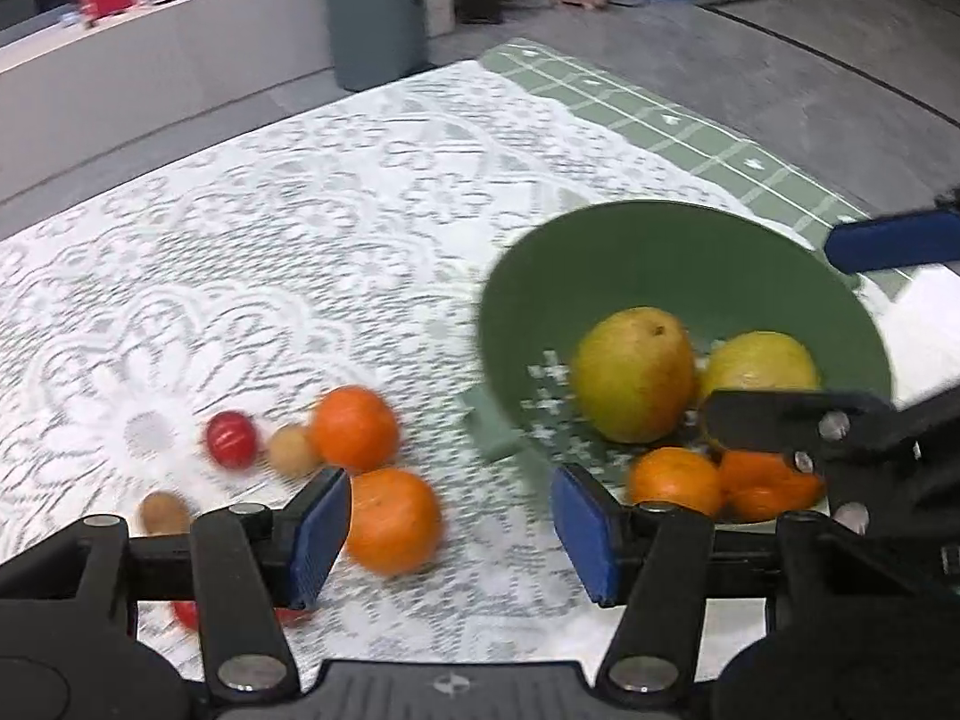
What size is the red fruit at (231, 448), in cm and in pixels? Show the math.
Physical size ≈ 3.0 cm
Edges: (231, 410), (231, 470)
Size in pixels = 470 − 410 = 60 px
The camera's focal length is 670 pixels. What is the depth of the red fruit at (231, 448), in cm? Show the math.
Distance from the camera = focal length × physical size / size in pixels = 670 × 3.0 / 60 = 33.5 cm
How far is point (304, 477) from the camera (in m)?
0.323
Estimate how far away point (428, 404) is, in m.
0.355
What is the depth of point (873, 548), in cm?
7.7
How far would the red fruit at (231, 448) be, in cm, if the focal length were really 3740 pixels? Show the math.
Distance from the camera = focal length × physical size / size in pixels = 3740 × 3.0 / 60 = 187.0 cm
